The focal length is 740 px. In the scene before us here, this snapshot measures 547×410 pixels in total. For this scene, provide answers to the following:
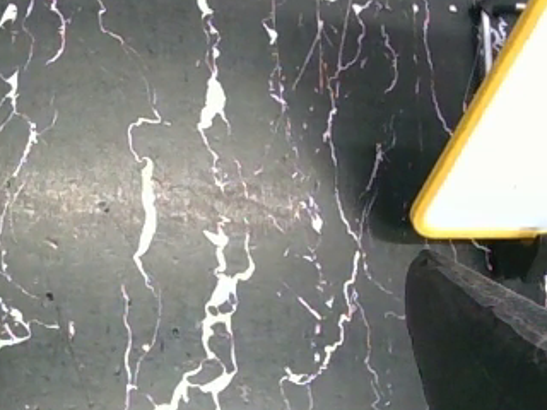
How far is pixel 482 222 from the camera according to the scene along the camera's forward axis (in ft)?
1.332

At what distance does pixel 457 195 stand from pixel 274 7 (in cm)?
13.9

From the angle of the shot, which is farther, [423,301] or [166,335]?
[166,335]

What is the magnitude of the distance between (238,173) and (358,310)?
9.8 cm

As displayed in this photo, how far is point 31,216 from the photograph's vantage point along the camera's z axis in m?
0.338

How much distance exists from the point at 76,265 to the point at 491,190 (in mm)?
210

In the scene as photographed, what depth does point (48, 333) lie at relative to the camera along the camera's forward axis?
0.337 metres

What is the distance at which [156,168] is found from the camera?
1.199ft

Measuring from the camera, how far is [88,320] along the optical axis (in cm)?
34.4

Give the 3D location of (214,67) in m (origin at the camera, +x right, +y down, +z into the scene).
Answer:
(-0.031, -0.072, 0.384)

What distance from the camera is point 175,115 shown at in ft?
1.221

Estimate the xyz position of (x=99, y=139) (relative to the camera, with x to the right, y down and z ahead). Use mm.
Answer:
(-85, -32, 355)

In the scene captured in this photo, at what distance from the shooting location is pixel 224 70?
0.386 m

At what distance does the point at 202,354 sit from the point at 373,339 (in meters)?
0.097

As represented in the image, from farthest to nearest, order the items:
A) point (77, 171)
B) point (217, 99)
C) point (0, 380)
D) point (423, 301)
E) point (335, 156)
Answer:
point (335, 156), point (217, 99), point (77, 171), point (0, 380), point (423, 301)

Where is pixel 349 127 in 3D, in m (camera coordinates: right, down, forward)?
(0.041, -0.043, 0.414)

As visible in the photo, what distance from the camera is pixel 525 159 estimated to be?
1.230 feet

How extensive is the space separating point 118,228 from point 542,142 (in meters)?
0.208

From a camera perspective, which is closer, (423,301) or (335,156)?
(423,301)

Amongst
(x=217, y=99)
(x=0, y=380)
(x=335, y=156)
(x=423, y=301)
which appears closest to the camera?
(x=423, y=301)

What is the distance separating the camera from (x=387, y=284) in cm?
41.4

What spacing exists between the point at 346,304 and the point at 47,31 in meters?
0.209

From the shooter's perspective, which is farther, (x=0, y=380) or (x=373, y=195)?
(x=373, y=195)
